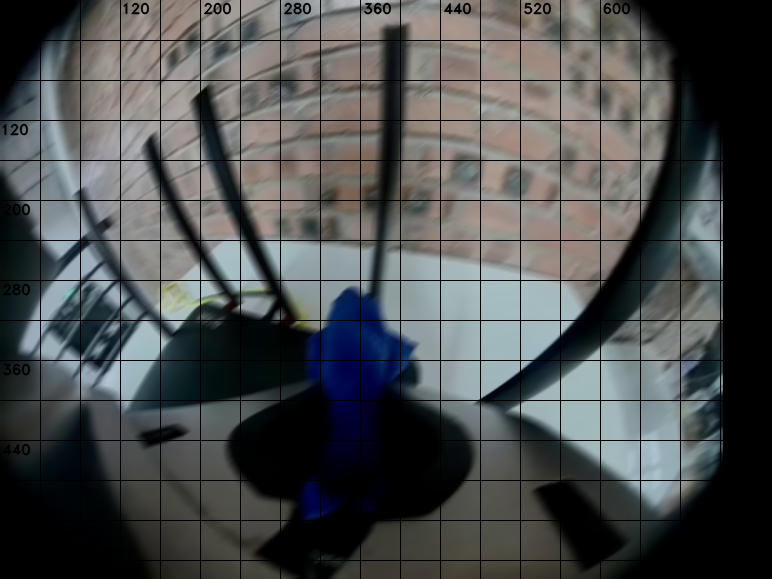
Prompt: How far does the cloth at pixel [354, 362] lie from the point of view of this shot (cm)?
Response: approximately 9 cm

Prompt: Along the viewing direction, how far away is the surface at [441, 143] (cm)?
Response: approximately 19 cm

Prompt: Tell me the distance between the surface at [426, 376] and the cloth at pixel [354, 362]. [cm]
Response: approximately 12 cm

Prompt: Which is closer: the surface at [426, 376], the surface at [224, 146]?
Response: the surface at [224, 146]

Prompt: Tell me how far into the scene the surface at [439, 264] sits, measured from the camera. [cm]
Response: approximately 30 cm

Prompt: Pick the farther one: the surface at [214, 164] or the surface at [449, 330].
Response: the surface at [449, 330]

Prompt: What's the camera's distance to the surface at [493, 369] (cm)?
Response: approximately 17 cm

